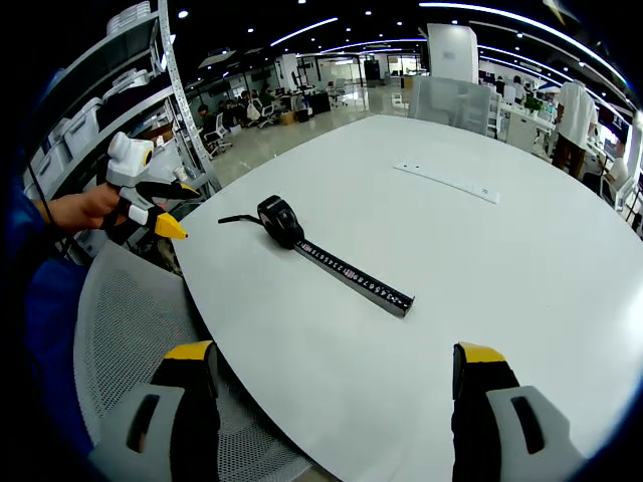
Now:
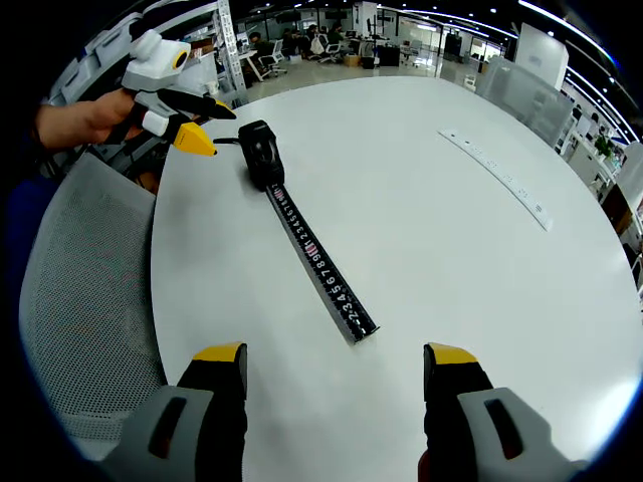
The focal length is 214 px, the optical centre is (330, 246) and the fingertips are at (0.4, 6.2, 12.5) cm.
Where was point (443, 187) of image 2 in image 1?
[413, 207]
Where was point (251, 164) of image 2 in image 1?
[276, 231]
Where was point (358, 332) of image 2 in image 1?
[403, 307]
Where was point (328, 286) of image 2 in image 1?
[372, 290]
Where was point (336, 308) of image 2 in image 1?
[383, 300]
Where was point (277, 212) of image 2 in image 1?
[311, 260]
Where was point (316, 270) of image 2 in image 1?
[360, 284]
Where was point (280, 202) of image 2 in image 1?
[310, 252]
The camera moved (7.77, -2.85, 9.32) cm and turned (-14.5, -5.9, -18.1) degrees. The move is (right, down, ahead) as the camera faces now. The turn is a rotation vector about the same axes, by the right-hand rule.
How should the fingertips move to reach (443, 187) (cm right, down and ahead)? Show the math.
Match in image 1: (413, 207)
Lens distortion: too large to triangulate
Depth by eye ≈ 27.5 cm
Right of the camera ≈ 16.7 cm
Down from the camera ≈ -8.7 cm
Offset = (right, down, depth) - fingertips = (16.7, -8.7, 27.5) - (0.4, 6.2, 12.5) = (16.3, -14.9, 15.0) cm
Would closing now pinch that exact spot? no
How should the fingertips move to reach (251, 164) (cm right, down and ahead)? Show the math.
Match in image 1: (276, 231)
Lens distortion: too large to triangulate
Depth by eye ≈ 25.5 cm
Right of the camera ≈ -10.4 cm
Down from the camera ≈ -10.9 cm
Offset = (right, down, depth) - fingertips = (-10.4, -10.9, 25.5) - (0.4, 6.2, 12.5) = (-10.8, -17.1, 13.0) cm
Would closing now pinch that exact spot? no
